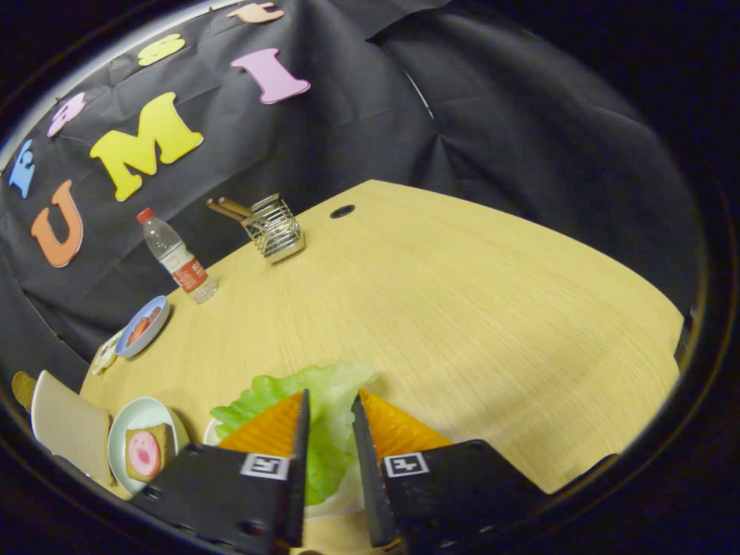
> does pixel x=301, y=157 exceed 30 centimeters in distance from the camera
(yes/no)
Yes.
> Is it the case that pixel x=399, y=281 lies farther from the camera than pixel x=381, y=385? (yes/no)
Yes.
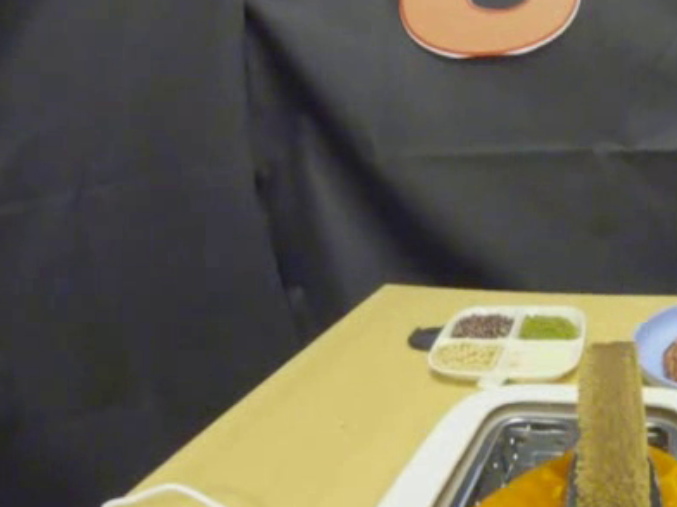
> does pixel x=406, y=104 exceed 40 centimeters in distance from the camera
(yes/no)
Yes.
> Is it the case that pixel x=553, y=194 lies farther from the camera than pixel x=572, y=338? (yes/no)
Yes.
